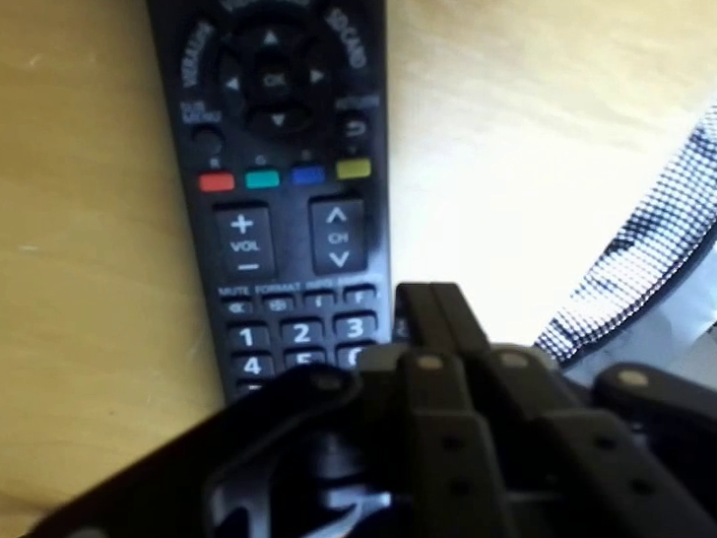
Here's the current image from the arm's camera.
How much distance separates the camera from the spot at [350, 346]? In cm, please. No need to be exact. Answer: 20 cm
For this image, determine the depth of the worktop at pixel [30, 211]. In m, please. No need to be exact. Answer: 0.19 m
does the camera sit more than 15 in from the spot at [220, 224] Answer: no
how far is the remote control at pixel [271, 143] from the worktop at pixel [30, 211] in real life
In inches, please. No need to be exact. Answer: 3 in
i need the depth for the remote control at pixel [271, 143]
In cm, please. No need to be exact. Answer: 16 cm
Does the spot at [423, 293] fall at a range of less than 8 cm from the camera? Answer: no
